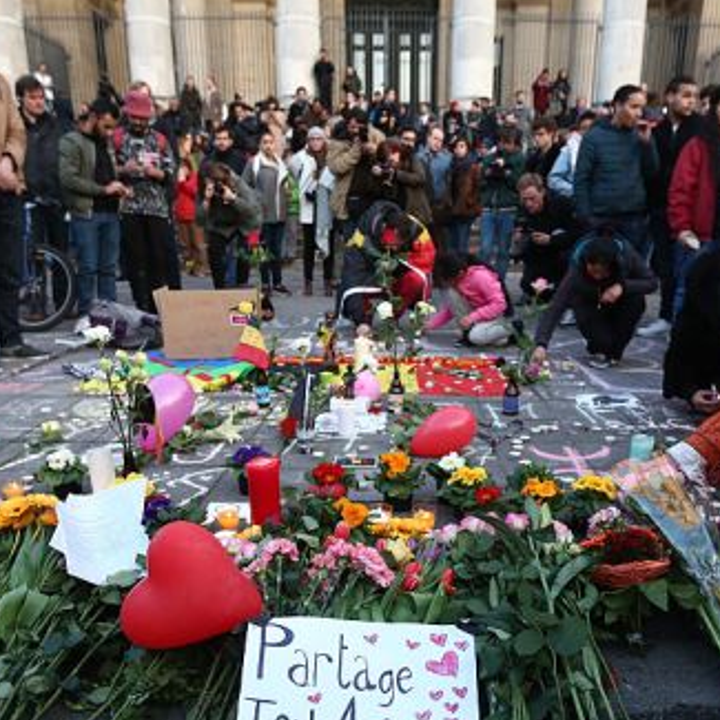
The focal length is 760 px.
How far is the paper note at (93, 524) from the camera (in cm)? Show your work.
Opposite edges: (118, 481), (118, 584)
Real size ≈ 28.9 cm
Apparent size = 584 − 481 = 103 px
Distance = focal length × real size ÷ apparent size = 760 × 28.9 ÷ 103 = 213.2 cm
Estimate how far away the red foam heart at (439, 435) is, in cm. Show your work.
Opposite edges: (416, 457), (470, 410)
Real size ≈ 32.6 cm
Apparent size = √((470 − 416)² + (457 − 410)²) = 72 px
Distance = focal length × real size ÷ apparent size = 760 × 32.6 ÷ 72 = 344.1 cm
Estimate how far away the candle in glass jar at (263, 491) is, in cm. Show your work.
Opposite edges: (263, 456), (264, 525)
Real size ≈ 23.3 cm
Apparent size = √((264 − 263)² + (525 − 456)²) = 69 px
Distance = focal length × real size ÷ apparent size = 760 × 23.3 ÷ 69 = 256.6 cm
